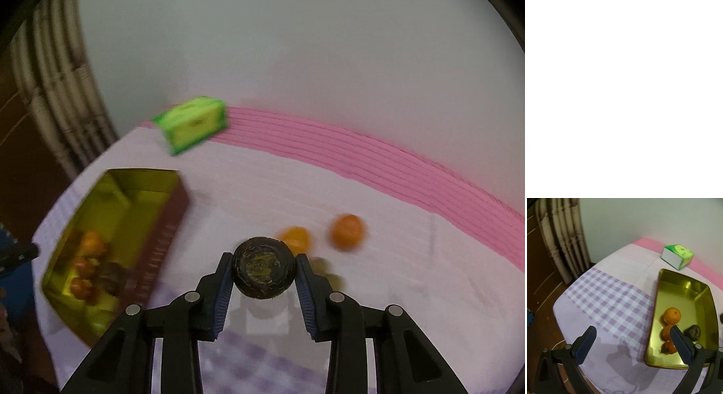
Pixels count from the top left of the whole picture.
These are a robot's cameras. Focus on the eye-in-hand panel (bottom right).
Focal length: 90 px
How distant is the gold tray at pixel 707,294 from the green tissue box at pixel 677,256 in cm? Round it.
My estimate is 17 centimetres.
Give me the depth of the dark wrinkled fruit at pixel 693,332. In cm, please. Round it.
Looks like 15 centimetres.
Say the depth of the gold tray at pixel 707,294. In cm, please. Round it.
The depth is 20 centimetres.
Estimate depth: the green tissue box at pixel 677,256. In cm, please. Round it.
Close to 28 centimetres.
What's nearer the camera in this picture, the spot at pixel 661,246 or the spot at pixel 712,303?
Pretty sure it's the spot at pixel 712,303.
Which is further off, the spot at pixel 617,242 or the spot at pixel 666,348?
The spot at pixel 617,242, I'd say.
